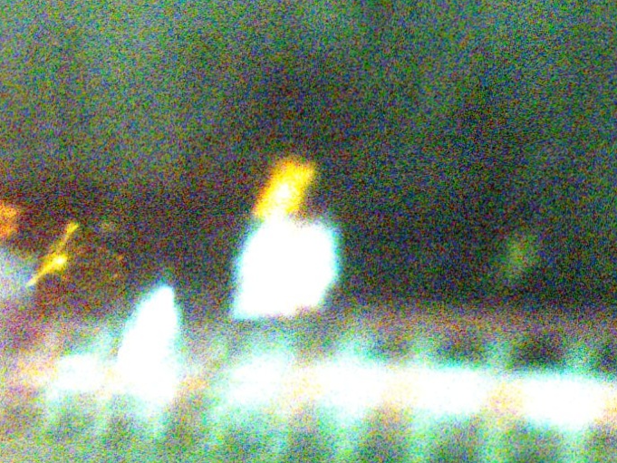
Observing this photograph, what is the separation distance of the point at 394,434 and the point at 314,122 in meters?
3.75

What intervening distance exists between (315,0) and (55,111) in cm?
779

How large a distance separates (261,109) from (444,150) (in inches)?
60.2

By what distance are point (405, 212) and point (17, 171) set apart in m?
8.40

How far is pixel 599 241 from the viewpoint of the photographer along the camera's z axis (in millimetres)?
18129

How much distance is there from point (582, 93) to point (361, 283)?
301 inches

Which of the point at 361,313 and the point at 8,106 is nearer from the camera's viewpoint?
the point at 361,313

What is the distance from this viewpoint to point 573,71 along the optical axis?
18097 mm

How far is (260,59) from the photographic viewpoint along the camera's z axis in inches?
996

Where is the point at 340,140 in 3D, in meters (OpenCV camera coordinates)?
(0.26, -0.74, 25.42)

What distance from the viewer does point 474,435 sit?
2135 centimetres

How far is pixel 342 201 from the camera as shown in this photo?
83.4 feet

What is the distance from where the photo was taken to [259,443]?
25.4 meters

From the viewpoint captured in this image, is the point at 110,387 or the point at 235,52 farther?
the point at 110,387

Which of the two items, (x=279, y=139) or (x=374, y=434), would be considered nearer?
(x=374, y=434)

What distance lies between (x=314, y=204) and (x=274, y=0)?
5.52 feet

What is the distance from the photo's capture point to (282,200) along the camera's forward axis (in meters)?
25.4

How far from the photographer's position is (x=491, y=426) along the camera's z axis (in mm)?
20983

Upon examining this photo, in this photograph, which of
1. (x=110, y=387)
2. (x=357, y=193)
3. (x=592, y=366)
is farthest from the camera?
(x=110, y=387)

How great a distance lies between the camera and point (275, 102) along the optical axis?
2538 cm

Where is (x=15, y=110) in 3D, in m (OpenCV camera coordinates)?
(-3.09, -1.26, 32.68)

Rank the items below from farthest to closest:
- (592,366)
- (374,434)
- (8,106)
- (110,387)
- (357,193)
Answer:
(8,106), (110,387), (357,193), (374,434), (592,366)

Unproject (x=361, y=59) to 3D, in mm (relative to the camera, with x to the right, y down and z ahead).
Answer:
(431, -1388, 25375)
